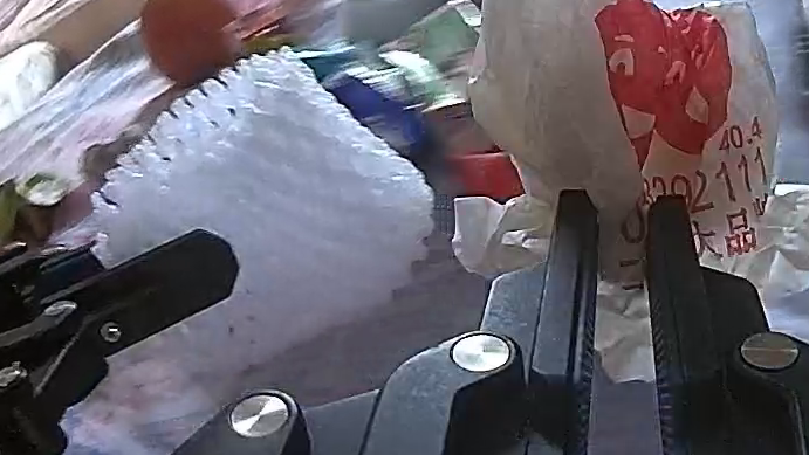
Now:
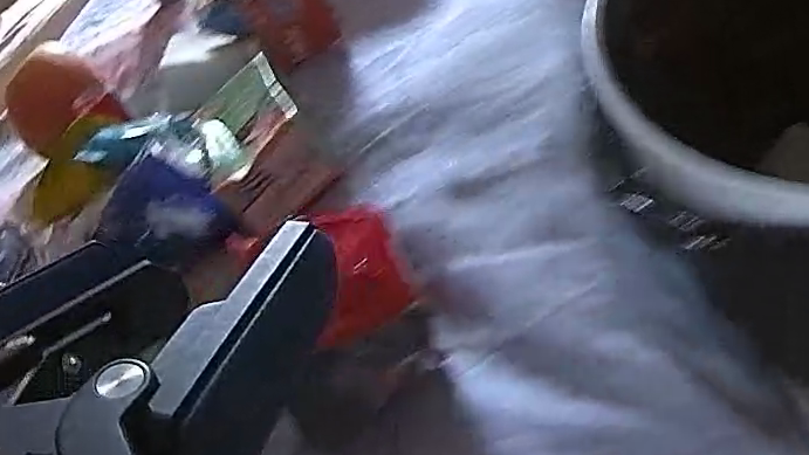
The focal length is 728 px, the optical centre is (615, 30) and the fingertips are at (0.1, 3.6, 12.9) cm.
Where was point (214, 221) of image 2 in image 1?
[418, 142]
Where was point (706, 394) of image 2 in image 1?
out of view
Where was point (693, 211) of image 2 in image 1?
out of view
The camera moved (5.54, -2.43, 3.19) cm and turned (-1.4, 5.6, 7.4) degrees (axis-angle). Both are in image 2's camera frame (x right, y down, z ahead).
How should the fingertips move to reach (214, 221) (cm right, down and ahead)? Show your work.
Match in image 1: (418, 142)
Lens distortion: too large to triangulate
Depth ≈ 25.0 cm
Right of the camera ≈ -15.9 cm
Down from the camera ≈ 7.6 cm
Offset = (right, down, depth) - fingertips = (-15.9, 7.6, 25.0) - (0.1, 3.6, 12.9) = (-16.0, 4.0, 12.1) cm
Is that point where the fingertips would close? no
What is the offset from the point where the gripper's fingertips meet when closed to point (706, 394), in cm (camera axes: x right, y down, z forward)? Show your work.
Match in image 1: out of view, so can't triangulate
Depth ≈ 17.0 cm
Right of the camera ≈ 2.4 cm
Down from the camera ≈ 9.4 cm
Offset = (right, down, depth) - fingertips = (2.4, 9.4, 17.0) - (0.1, 3.6, 12.9) = (2.3, 5.8, 4.1) cm
Is that point where the fingertips would close? no
